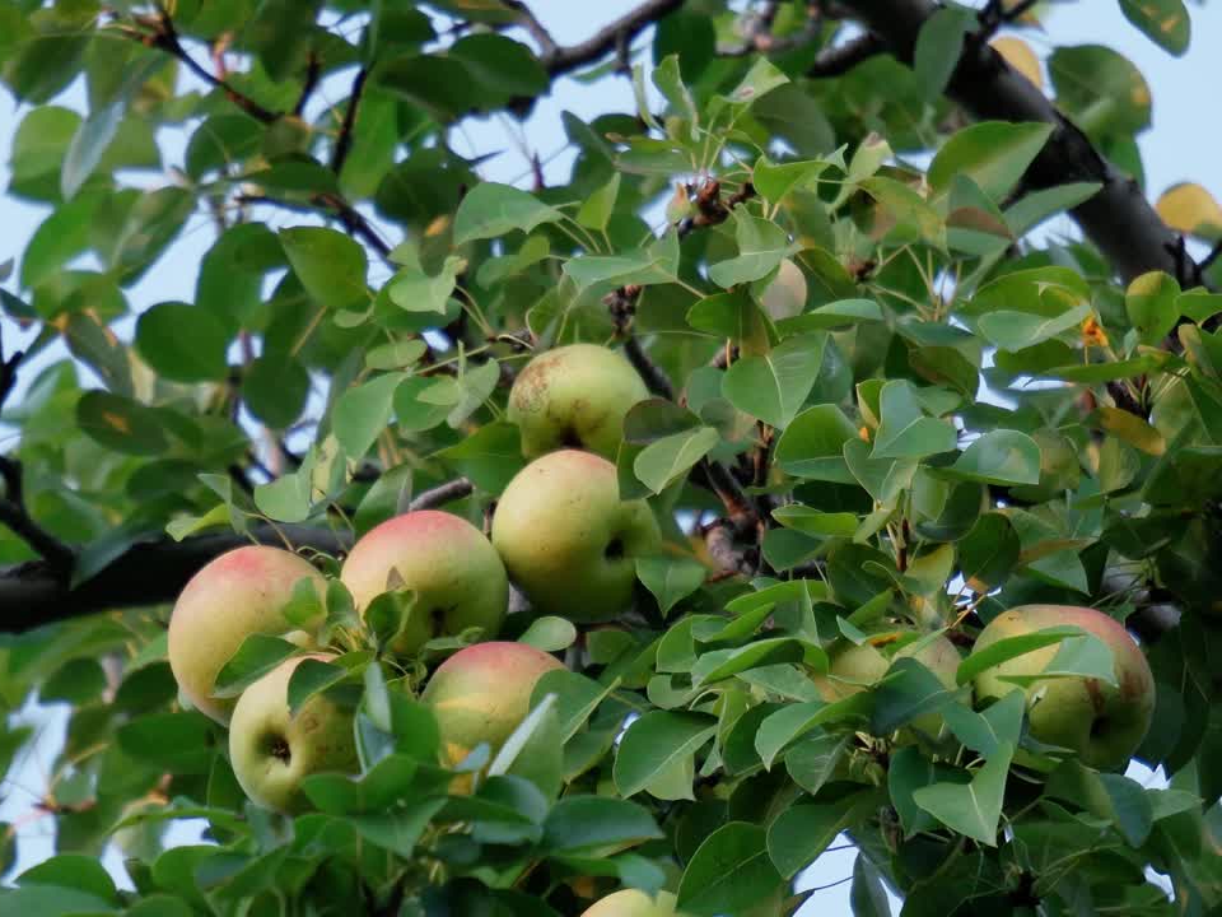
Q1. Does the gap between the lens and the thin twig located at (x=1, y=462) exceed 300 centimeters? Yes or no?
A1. No.

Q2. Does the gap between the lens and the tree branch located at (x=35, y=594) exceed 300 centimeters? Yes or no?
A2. No.

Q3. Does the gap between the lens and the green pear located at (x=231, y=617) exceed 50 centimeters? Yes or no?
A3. Yes.

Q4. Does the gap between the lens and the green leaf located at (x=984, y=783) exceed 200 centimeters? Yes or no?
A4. No.

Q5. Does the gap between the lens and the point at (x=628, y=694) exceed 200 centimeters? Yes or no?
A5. No.

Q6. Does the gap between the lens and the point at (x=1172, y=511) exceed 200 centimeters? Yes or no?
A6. No.

